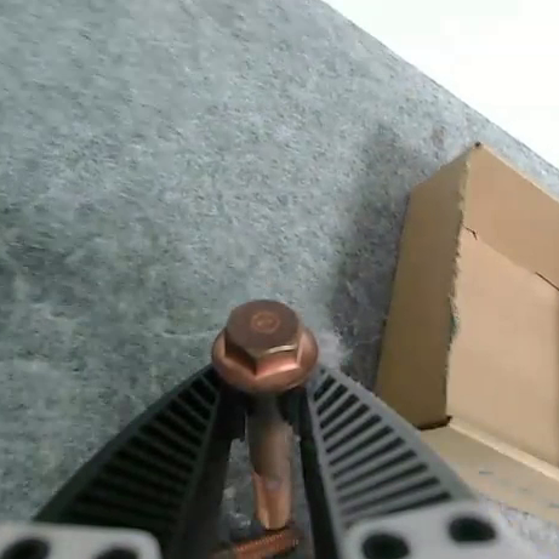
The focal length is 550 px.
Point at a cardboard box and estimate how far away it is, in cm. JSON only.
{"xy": [525, 353], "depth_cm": 31.0}
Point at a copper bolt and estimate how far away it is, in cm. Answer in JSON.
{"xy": [249, 553], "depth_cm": 19.1}
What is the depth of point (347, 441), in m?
0.096
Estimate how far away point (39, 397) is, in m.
0.181
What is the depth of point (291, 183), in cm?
27.1
